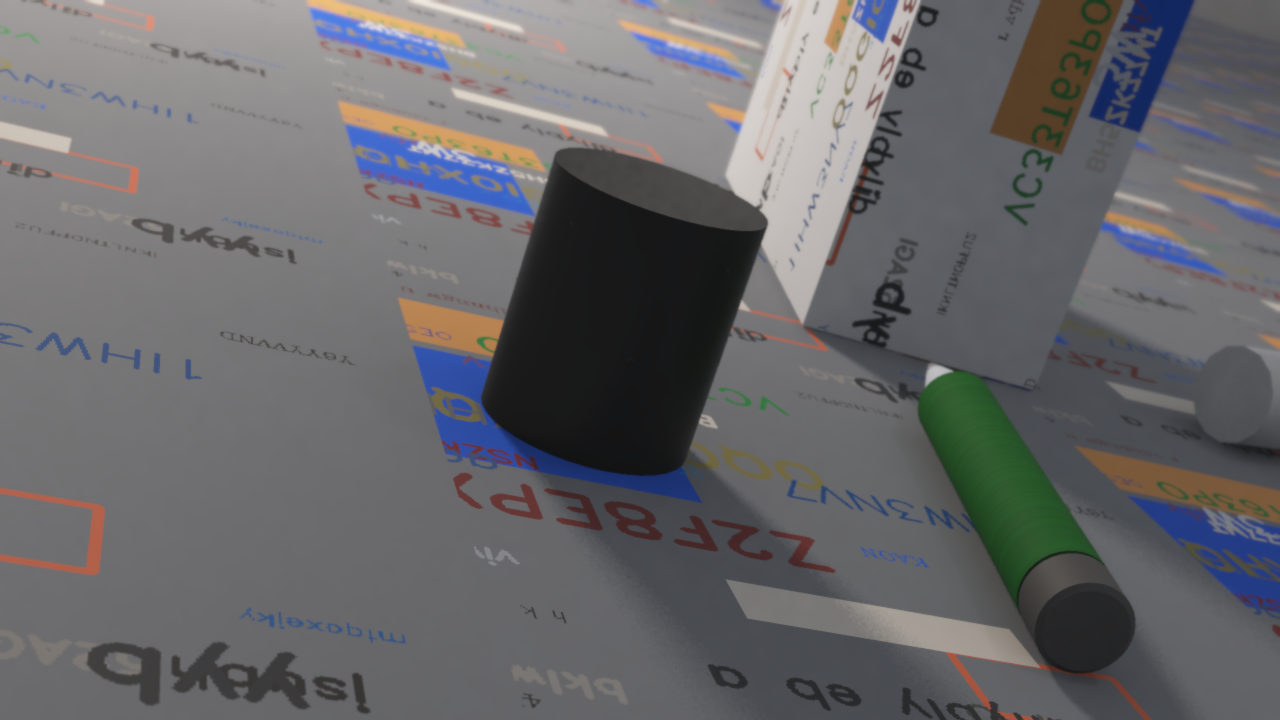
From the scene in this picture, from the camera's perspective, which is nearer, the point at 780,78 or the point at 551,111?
the point at 780,78

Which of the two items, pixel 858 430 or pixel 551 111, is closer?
pixel 858 430

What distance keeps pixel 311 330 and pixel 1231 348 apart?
9.58 inches

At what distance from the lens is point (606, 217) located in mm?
284

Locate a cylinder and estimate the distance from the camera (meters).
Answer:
(621,312), 0.287 meters

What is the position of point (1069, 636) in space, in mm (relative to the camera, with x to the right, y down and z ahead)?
(68, 44, 275)

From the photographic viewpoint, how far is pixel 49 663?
19.4 centimetres

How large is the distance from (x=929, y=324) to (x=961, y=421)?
83 mm

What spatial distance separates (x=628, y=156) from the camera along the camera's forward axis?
316 millimetres

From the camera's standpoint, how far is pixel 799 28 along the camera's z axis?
1.678ft

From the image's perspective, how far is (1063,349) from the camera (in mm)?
485

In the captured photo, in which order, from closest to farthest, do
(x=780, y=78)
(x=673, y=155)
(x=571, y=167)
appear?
(x=571, y=167)
(x=780, y=78)
(x=673, y=155)

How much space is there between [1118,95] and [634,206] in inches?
6.79

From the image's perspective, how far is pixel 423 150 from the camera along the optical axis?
1.538 feet

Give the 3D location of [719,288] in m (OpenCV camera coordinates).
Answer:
(0.013, -0.012, 0.291)

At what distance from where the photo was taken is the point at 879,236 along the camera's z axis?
414 mm

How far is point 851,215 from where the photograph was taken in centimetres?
41.2
